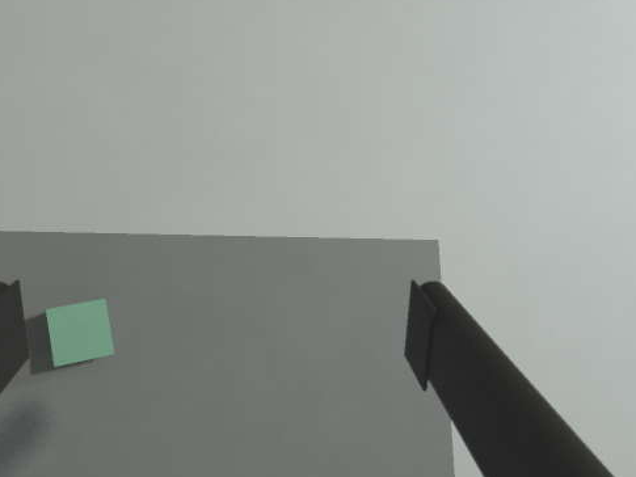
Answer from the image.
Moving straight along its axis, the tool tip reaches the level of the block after 164 mm.
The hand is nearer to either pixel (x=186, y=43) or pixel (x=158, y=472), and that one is pixel (x=158, y=472).
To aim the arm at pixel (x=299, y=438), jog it 39 mm to the right and 189 mm down.
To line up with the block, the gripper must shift left.
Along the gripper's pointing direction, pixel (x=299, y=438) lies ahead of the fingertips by 196 mm.
